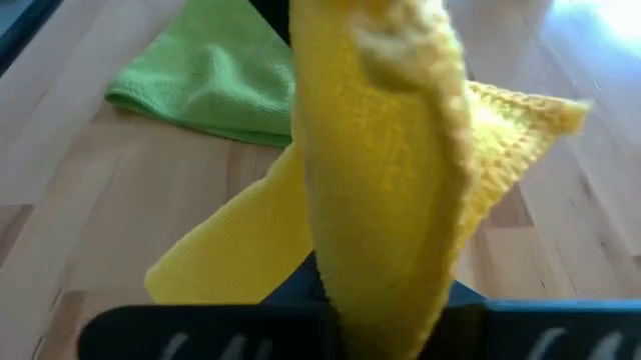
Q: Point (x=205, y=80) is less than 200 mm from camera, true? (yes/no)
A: no
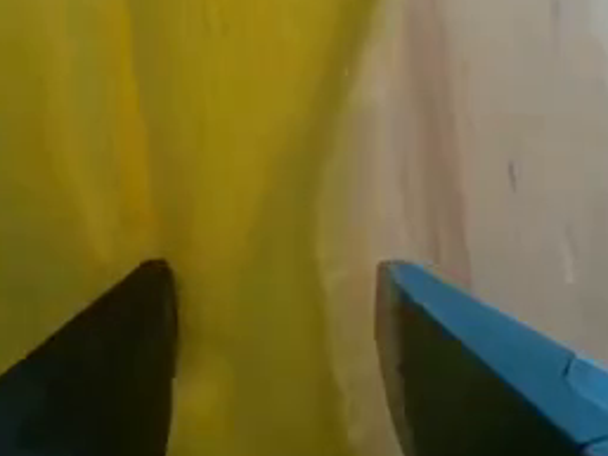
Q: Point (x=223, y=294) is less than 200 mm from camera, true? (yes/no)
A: yes
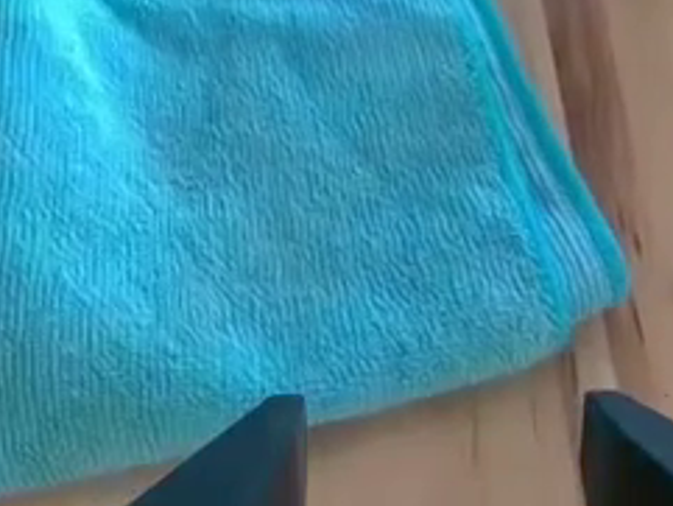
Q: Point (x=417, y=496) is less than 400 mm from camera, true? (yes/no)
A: yes
